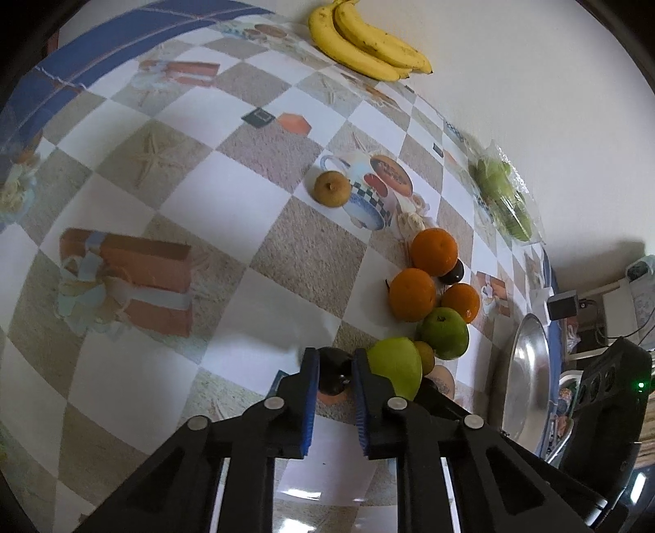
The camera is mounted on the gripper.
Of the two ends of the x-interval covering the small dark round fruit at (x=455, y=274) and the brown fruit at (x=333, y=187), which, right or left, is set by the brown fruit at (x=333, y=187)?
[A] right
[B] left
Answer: [B] left
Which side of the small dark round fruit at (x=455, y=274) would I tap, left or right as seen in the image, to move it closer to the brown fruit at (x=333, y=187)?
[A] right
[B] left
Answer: [A] right
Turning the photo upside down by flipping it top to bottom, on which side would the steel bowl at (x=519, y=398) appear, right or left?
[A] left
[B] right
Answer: [B] right
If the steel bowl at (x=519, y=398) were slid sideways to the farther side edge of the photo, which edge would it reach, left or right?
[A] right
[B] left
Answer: [B] left
